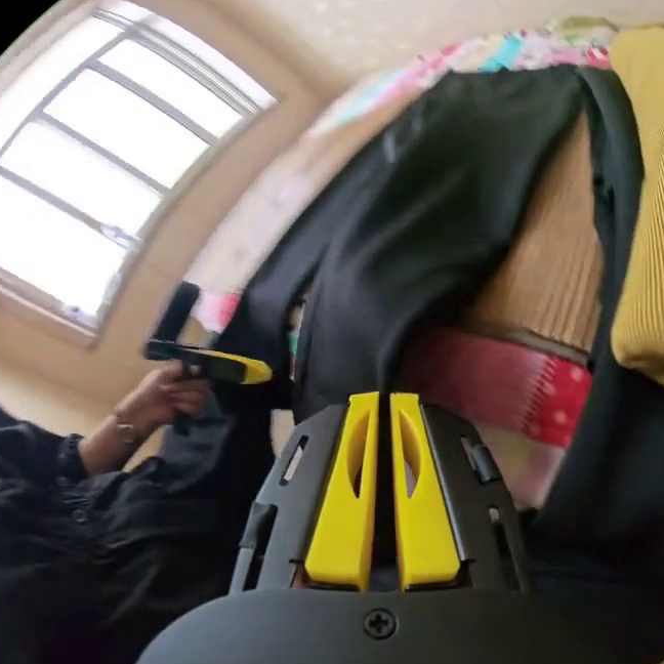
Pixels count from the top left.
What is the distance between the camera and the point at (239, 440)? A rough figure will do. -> I'd estimate 0.51 m.
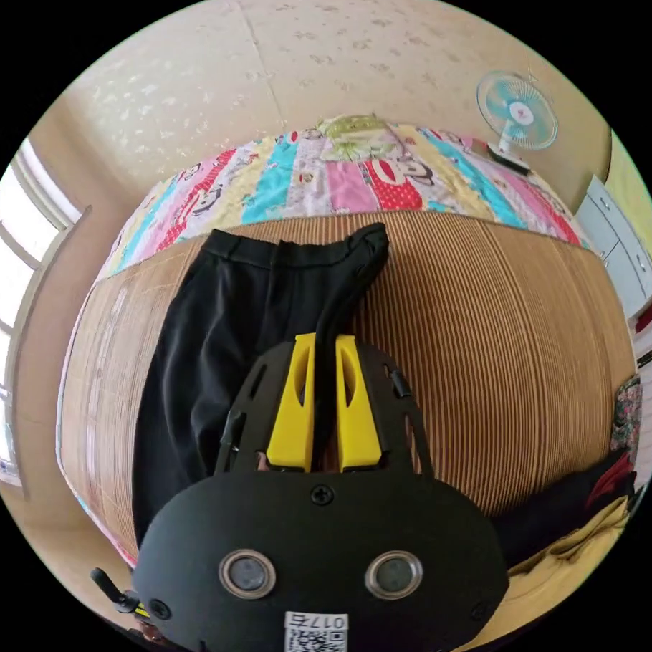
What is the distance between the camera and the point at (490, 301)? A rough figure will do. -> I'd estimate 0.31 m.
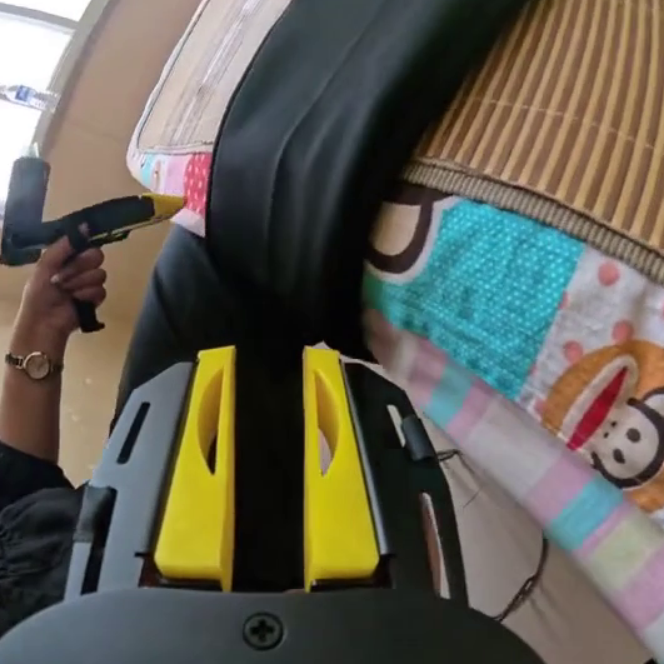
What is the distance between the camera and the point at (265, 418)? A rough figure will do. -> I'd estimate 0.37 m.
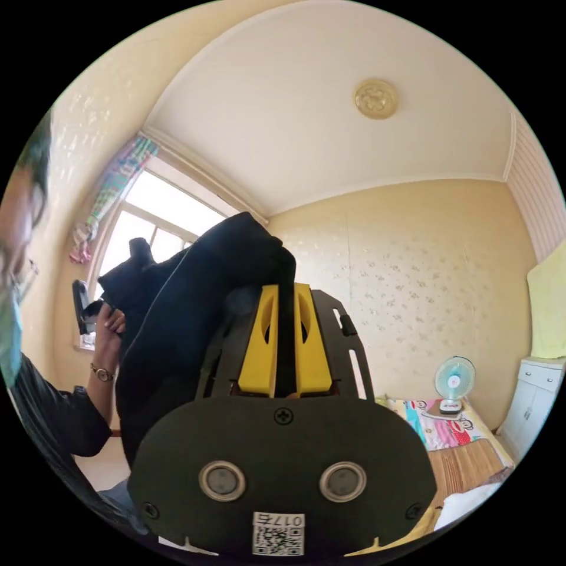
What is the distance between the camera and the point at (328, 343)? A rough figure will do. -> I'd estimate 0.07 m.
